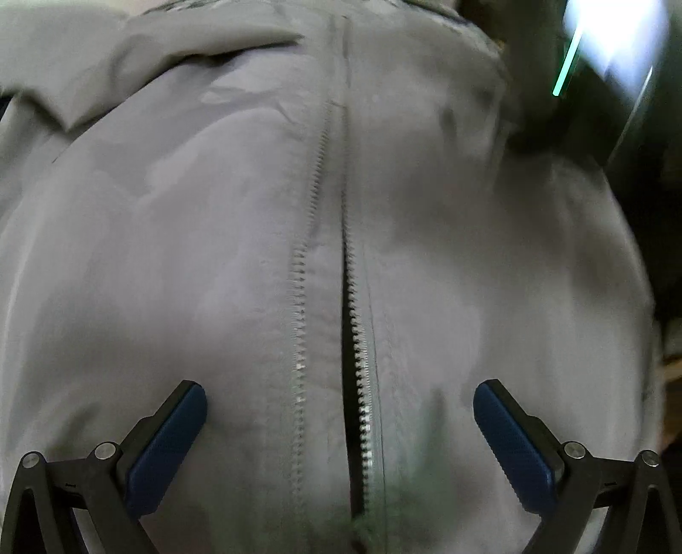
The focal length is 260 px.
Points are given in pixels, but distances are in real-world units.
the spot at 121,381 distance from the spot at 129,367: 0.9 centimetres.
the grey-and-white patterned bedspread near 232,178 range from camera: Not in frame.
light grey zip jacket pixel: 213,277
